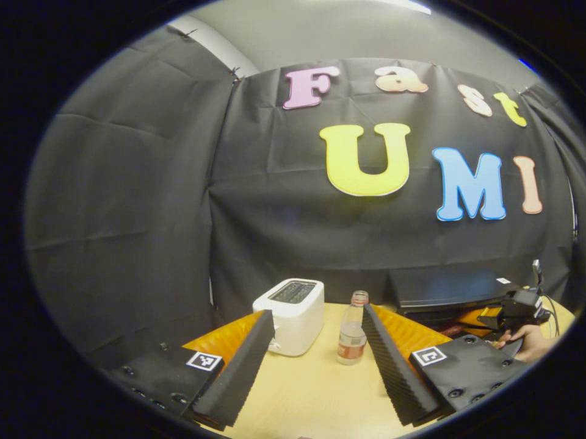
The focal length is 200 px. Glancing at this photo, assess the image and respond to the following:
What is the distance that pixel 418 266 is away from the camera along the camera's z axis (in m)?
0.570

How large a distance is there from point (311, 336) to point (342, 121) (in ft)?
2.899

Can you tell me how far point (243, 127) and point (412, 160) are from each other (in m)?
0.780

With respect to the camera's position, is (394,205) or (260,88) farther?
(260,88)

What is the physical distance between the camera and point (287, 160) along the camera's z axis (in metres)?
0.763

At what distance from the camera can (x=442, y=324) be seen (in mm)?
266

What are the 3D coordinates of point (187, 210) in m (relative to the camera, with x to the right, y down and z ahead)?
(-0.403, -0.039, 0.669)

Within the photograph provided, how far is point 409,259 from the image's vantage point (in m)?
0.585

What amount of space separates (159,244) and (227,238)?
30.3 centimetres

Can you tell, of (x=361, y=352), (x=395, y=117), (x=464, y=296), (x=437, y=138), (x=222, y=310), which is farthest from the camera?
(x=222, y=310)

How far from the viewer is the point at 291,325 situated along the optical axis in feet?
1.172

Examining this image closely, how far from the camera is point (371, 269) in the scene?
63.2cm

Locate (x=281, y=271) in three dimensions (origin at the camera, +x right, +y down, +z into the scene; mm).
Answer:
(-47, 234, 747)

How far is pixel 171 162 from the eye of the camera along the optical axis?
61.6 centimetres

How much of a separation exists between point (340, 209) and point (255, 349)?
622mm

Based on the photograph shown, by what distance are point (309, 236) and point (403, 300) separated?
1.452 ft

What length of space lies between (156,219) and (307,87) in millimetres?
992

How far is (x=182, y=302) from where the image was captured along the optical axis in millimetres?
579

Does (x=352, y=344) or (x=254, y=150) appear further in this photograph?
(x=254, y=150)

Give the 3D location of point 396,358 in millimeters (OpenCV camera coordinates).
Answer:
(47, 76, 60)

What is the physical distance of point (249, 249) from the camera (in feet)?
2.557

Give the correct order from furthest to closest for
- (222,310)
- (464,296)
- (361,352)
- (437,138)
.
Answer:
(222,310) > (437,138) > (361,352) > (464,296)

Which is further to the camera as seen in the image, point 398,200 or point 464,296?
point 398,200
